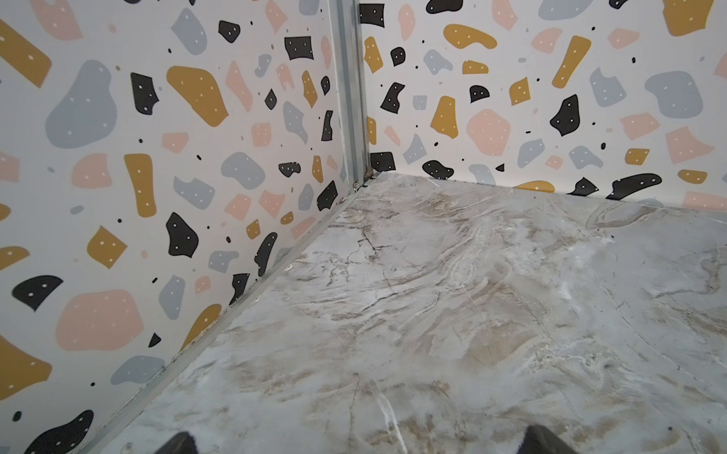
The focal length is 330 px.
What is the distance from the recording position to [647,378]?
216mm

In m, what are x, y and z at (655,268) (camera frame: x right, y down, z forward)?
(0.266, 0.037, 0.303)

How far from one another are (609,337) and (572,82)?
298 millimetres

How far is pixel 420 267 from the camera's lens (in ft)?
1.097

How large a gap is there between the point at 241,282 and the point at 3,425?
0.718 feet

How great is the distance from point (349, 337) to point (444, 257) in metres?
0.134

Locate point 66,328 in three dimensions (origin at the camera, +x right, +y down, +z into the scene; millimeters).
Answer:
(-228, 73, 244)

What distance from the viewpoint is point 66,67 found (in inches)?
9.36

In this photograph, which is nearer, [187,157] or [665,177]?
[187,157]

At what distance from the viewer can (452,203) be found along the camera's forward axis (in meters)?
0.438

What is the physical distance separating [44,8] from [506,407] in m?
0.385

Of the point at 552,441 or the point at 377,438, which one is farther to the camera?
the point at 377,438

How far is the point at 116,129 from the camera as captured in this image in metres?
0.267

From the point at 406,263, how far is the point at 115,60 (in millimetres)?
290

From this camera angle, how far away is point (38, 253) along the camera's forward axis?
228 mm

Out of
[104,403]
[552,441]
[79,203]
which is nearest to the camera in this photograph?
[552,441]

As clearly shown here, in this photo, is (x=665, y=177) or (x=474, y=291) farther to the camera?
(x=665, y=177)

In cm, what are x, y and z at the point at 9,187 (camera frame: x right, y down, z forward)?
(-22.9, -2.4, 21.4)

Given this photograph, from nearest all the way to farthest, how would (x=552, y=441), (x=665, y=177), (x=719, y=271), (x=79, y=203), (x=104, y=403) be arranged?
(x=552, y=441), (x=79, y=203), (x=104, y=403), (x=719, y=271), (x=665, y=177)

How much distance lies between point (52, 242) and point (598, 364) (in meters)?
0.397

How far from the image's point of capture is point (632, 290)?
283 millimetres

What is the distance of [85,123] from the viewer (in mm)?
249

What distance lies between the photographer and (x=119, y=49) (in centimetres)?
26.5
